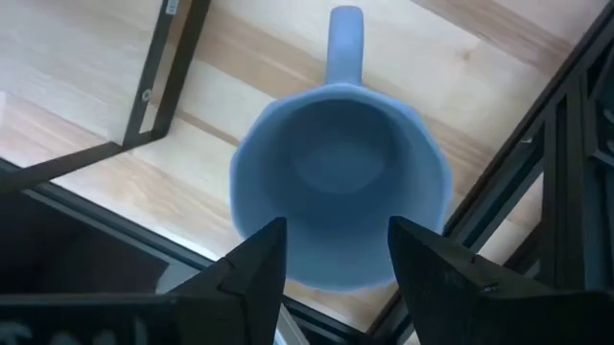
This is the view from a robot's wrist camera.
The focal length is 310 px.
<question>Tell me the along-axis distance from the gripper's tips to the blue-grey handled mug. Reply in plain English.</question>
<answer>For the fingertips to be even with the blue-grey handled mug, the arm must advance 9.1 cm.</answer>
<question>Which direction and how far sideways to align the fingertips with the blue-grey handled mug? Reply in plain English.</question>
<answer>I need to move sideways to line up with the blue-grey handled mug, and the move is 1.0 cm to the right.</answer>
